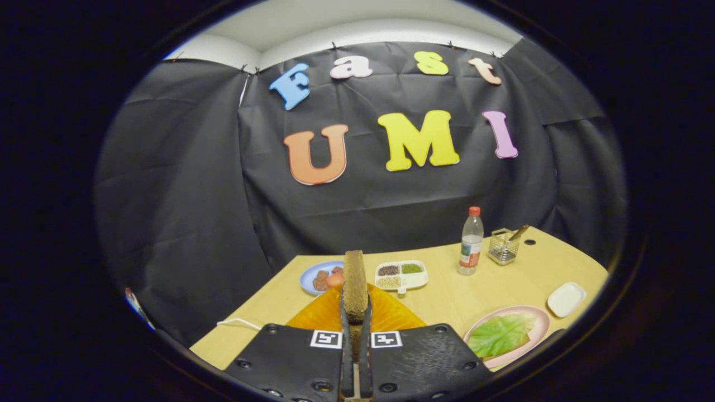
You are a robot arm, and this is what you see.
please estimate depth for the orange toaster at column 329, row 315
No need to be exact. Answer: Close to 3 inches.
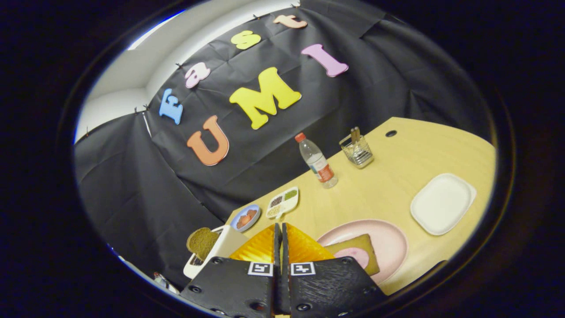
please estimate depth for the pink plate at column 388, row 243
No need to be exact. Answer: Close to 6 inches.
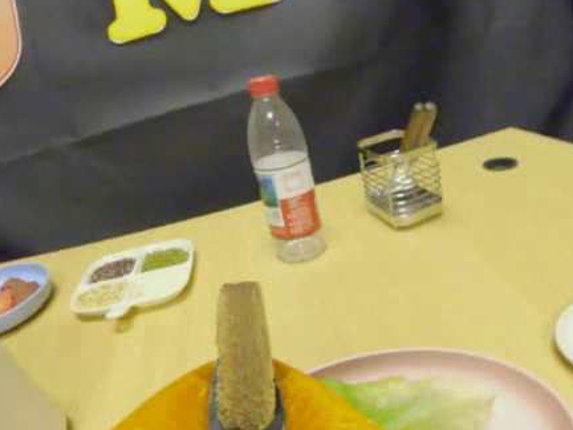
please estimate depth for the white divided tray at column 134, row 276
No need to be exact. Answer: Close to 20 inches.
